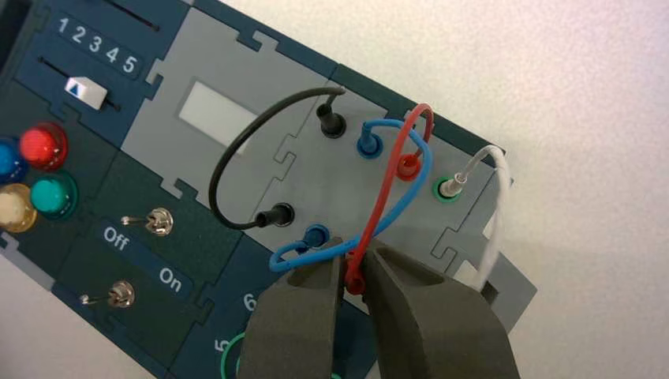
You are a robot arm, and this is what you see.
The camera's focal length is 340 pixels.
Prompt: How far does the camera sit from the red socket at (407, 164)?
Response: Somewhere near 16.4 cm.

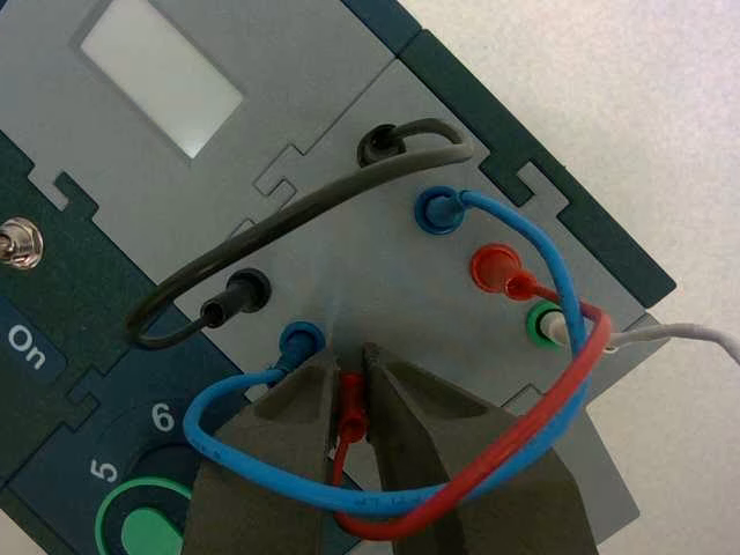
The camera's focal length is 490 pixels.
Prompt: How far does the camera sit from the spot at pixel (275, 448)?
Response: Somewhere near 7.7 cm.

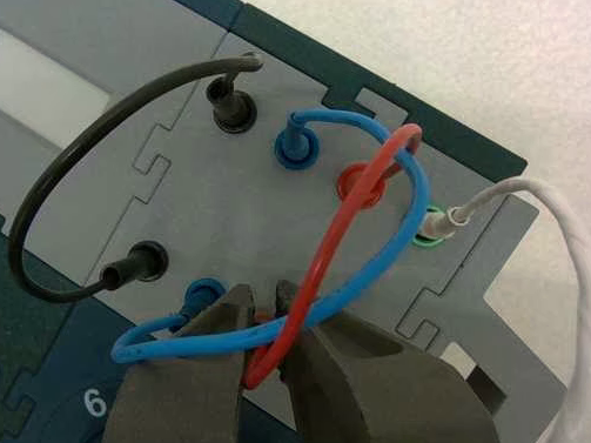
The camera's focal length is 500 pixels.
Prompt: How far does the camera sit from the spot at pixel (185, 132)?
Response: Somewhere near 16.0 cm.

